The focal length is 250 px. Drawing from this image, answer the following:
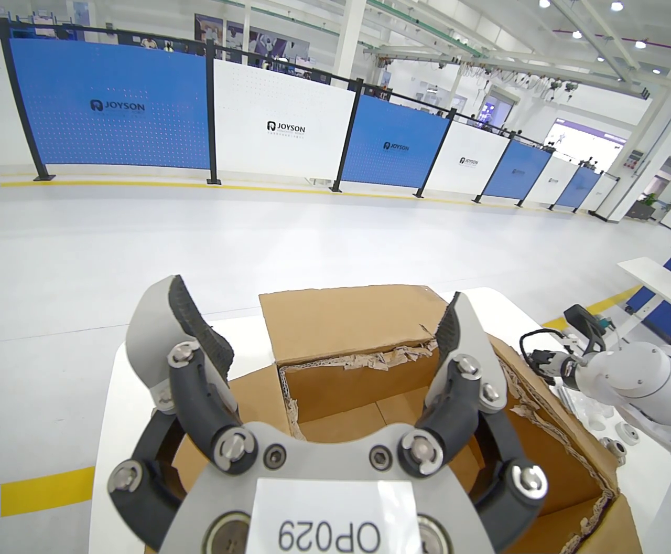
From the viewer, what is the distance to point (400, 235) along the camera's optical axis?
2567mm

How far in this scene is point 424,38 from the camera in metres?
5.364

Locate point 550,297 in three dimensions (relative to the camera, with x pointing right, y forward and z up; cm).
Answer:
(215.0, 229.4, -12.9)

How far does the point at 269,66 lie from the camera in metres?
2.338

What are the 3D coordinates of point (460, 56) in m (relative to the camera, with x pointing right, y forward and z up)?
(3.184, 5.551, 5.387)

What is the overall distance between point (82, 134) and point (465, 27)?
703.5 cm

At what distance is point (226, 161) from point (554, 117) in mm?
7928

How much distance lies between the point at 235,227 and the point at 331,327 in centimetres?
188.0

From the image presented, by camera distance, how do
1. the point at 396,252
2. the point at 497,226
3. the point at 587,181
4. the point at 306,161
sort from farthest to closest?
the point at 587,181 > the point at 497,226 > the point at 306,161 > the point at 396,252

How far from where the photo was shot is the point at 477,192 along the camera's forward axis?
13.939ft

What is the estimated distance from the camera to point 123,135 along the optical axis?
6.613 feet

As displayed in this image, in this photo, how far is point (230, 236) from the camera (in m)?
1.834

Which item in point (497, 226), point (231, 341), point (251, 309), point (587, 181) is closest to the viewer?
point (231, 341)

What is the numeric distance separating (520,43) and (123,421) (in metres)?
9.298

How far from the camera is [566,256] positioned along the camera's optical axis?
3337 mm

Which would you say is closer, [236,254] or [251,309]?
[251,309]

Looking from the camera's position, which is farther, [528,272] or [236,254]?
[528,272]

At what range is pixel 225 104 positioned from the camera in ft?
7.200

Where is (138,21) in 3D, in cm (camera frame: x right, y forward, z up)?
(-267.0, 314.6, 373.8)

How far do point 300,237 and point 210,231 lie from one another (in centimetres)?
68.2

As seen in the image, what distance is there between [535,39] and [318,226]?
7323 millimetres

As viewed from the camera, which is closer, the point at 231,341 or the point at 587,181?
the point at 231,341

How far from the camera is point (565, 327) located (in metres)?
1.958
